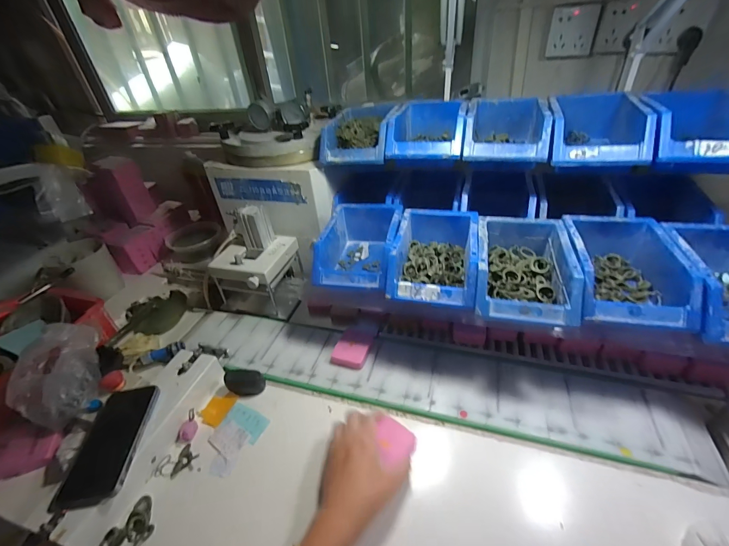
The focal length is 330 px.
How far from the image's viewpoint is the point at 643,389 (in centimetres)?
46.5

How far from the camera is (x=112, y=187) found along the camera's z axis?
83.4 centimetres

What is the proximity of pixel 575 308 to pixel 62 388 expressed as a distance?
0.697 meters

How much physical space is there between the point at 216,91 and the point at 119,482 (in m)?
1.195

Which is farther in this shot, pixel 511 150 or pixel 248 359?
pixel 248 359

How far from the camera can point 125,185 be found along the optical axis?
82.6cm

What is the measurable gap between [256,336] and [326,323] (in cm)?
13.1

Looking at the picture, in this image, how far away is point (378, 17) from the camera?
3.039ft

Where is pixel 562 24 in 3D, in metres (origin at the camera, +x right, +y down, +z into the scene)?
(0.420, -0.529, 0.707)

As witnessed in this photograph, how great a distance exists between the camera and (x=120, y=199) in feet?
2.793

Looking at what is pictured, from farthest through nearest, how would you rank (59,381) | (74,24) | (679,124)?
(74,24) > (679,124) > (59,381)

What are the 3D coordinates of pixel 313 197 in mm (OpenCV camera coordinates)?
(-98, -147, 643)

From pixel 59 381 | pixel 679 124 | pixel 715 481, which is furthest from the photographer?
pixel 679 124

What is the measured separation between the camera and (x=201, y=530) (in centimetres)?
39.1

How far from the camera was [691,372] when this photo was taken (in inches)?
18.53

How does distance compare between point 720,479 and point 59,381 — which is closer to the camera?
point 720,479

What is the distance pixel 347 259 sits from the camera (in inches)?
23.88

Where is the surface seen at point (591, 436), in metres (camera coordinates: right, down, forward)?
(0.286, 0.207, 0.420)

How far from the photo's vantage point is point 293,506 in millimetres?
394

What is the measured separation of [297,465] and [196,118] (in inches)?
45.04

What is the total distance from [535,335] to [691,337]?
0.633 feet

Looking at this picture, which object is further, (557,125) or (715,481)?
(557,125)

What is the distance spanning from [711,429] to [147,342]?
857mm
